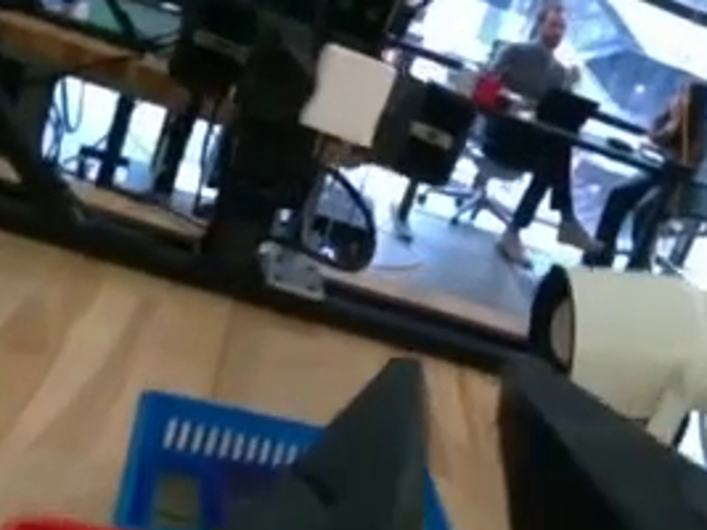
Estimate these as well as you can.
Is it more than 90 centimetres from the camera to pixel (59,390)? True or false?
False.

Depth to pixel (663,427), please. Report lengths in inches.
About 23.1 inches.

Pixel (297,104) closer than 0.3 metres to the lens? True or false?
False.

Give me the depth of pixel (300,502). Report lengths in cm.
About 6.9 centimetres.

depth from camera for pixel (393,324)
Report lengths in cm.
About 75.6 centimetres.

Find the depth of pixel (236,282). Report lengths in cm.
About 72.9 centimetres.

